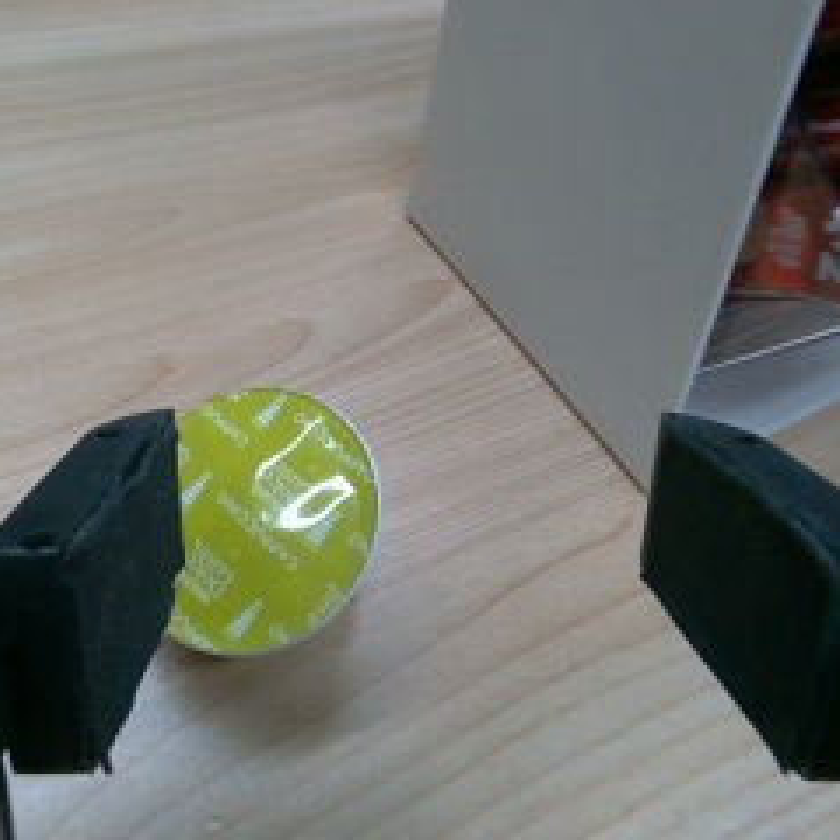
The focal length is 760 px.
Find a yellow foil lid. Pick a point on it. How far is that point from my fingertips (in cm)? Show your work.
Where the fingertips would meet: pixel (404, 471), depth ≈ 11.4 cm
Yellow foil lid: pixel (281, 481), depth ≈ 14.9 cm
Forward = object depth - fingertip depth = 14.9 - 11.4 = 3.5 cm
Right of the fingertips ≈ -2.1 cm
Down from the fingertips ≈ 0.4 cm
Total distance = √(forward² + right² + down²) = √(3.5² + (-2.1)² + 0.4²) = 4.1 cm
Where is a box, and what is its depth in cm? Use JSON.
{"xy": [610, 99], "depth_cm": 16.8}
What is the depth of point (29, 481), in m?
0.185
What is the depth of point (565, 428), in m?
0.213
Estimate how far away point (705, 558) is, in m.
0.088
